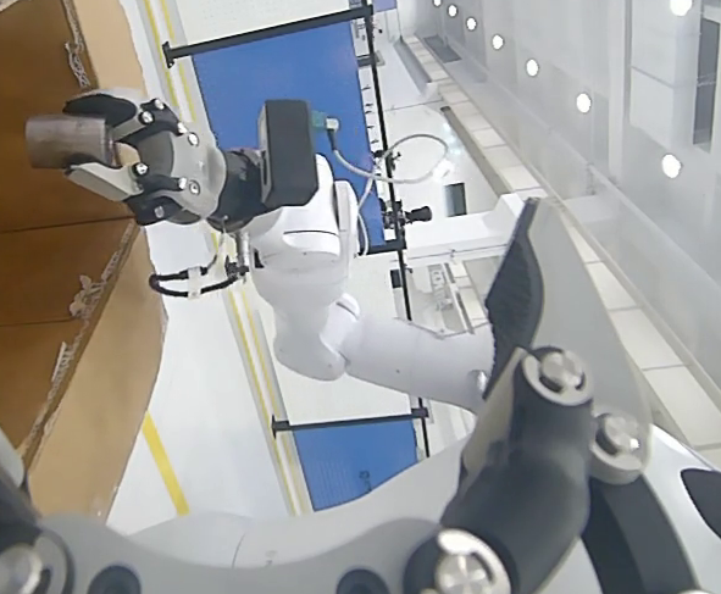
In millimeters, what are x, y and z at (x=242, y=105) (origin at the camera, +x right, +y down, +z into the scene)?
(-640, -1054, 3109)

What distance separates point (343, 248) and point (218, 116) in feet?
9.381

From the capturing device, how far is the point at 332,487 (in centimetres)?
440.8

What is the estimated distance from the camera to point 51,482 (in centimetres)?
32.4

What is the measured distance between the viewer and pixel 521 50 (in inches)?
304.96

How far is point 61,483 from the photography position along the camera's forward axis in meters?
0.334

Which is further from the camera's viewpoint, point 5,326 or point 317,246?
point 317,246

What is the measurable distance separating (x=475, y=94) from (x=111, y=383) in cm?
841.8

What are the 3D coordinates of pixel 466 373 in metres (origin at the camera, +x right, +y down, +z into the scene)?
(0.116, 0.083, 0.716)

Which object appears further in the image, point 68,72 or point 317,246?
point 317,246

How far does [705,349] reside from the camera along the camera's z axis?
6.427m

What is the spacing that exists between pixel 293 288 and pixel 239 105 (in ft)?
9.193

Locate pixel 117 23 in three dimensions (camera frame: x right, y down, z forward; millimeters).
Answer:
(-220, -250, 480)

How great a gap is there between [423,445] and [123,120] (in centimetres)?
411.6

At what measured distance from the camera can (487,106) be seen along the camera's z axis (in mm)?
8137

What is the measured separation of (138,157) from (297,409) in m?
3.924

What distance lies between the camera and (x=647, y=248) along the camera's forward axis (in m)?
6.802

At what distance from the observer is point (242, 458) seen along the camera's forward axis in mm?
3906

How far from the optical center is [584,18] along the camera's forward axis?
6593mm

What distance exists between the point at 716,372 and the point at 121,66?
22.711 feet
